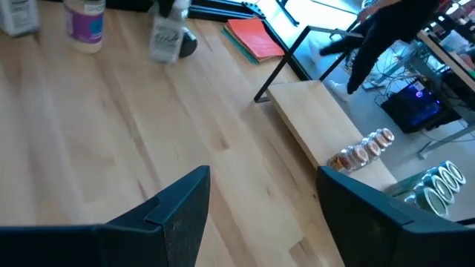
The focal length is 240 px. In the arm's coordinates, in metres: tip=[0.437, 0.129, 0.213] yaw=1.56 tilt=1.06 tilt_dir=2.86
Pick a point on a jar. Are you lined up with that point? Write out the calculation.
Jar: pixel (84, 11)
Where the gripper would land if it went straight down: (163, 256)
Error right in the image ≈ -0.174 m
Error up in the image ≈ 0.273 m
Image right, in the arm's axes = (cos(yaw), sin(yaw)) = (cos(1.56), sin(1.56)) = (0.011, 1.000)
Image up, in the arm's axes = (-sin(yaw), cos(yaw)) = (-1.000, 0.011)
Move = error right × image right + error up × image up = -0.174 × (0.011, 1.000) + 0.273 × (-1.000, 0.011) = (-0.275, -0.171) m
Target = tip + move = (0.437, 0.129) + (-0.275, -0.171) = (0.162, -0.042) m
Length of the move = √((-0.275)² + (-0.171)²) = 0.324 m
Lined up (within 0.02 m)? 0.324 ≥ 0.02, so no
